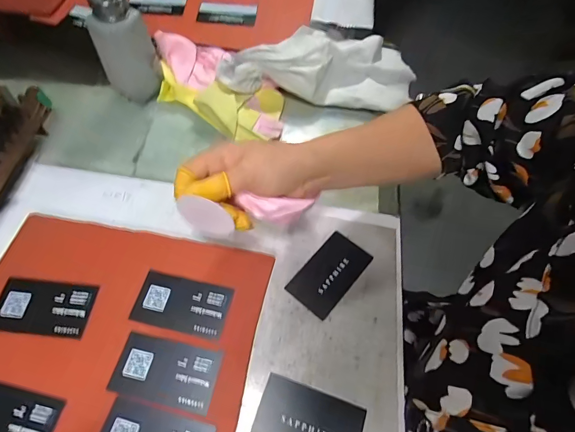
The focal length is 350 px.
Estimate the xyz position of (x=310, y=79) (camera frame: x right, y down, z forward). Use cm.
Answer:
(3.1, -17.9, 46.5)

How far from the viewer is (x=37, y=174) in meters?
0.413

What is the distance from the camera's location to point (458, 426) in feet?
0.648

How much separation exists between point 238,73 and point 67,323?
346 mm

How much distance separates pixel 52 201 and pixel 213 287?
215 millimetres

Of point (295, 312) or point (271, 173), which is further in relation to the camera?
point (295, 312)

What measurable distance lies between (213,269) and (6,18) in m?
0.529

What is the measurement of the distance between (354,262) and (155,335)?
0.204 meters

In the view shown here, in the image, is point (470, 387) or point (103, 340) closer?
point (470, 387)

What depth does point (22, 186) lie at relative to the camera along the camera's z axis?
40.3 centimetres

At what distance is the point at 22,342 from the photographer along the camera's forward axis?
0.309 meters

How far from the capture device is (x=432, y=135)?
32.7 cm

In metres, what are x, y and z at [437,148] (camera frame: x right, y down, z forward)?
(0.142, -0.064, 0.332)

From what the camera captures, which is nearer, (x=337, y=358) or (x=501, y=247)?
(x=501, y=247)

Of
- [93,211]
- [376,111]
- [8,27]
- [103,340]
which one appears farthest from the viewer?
[8,27]

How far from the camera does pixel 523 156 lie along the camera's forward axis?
0.861ft

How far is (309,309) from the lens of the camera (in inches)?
13.52

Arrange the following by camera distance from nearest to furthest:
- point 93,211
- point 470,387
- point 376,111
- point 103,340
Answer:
point 470,387 < point 103,340 < point 93,211 < point 376,111

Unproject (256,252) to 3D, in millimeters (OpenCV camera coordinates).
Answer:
(-32, 38, 366)

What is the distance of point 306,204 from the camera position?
1.022 feet

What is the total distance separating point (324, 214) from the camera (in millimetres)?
395

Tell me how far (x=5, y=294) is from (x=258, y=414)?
0.856 ft

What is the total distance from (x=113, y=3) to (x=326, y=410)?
0.461 metres
